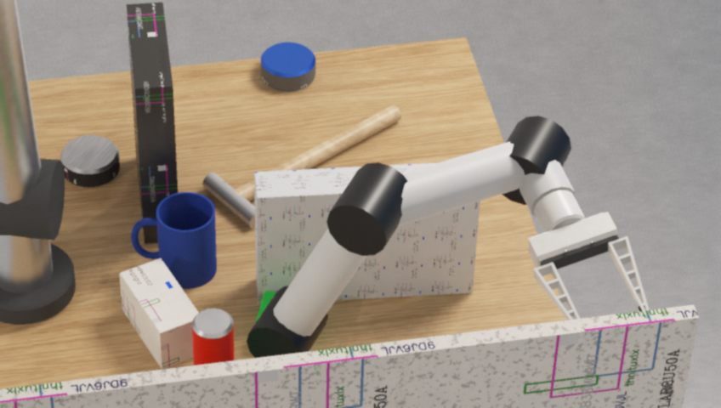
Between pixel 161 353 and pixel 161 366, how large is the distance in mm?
26

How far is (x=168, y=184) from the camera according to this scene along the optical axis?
2.934m

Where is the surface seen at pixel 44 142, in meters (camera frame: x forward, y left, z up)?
(3.160, 0.470, 0.092)

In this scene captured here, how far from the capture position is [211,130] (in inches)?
125.55

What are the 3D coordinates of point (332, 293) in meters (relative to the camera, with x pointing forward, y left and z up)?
(2.598, 0.035, -0.110)

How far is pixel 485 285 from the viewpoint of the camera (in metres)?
2.960

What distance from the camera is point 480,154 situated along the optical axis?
8.444ft

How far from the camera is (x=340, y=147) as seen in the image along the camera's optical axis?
3.142 metres

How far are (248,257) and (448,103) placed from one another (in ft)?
1.487

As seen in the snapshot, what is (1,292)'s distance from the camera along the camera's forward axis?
2.878 metres

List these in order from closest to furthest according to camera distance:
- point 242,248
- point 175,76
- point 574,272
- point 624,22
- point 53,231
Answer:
1. point 53,231
2. point 242,248
3. point 175,76
4. point 574,272
5. point 624,22

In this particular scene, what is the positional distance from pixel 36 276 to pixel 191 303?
8.69 inches

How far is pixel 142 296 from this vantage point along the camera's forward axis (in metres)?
2.829

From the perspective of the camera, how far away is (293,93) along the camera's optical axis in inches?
128.21

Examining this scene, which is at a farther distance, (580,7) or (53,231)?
(580,7)

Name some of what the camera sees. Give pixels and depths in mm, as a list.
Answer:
- box [159,312]: 2808 mm

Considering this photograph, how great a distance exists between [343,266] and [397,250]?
0.335 m
